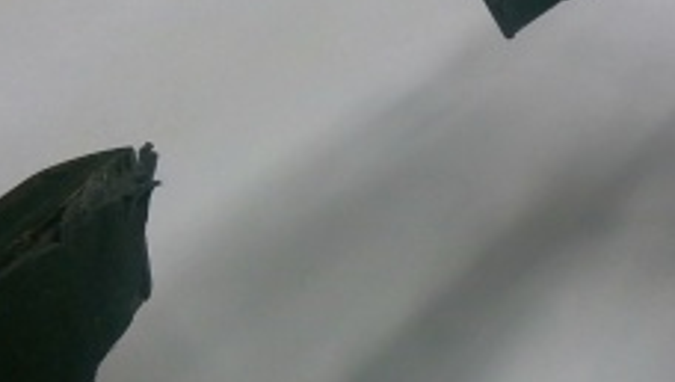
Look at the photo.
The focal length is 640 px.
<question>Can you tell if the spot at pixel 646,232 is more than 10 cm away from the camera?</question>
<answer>Yes.</answer>
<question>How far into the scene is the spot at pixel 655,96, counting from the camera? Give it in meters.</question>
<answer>About 0.334 m from the camera.</answer>
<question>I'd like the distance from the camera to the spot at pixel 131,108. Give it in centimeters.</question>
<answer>I'd say 32.0 cm.</answer>
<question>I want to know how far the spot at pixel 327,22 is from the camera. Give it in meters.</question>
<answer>Maybe 0.355 m.</answer>
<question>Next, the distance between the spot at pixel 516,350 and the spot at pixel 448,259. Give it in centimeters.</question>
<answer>It comes to 4.8 cm.</answer>
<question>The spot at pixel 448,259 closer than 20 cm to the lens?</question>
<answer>No.</answer>
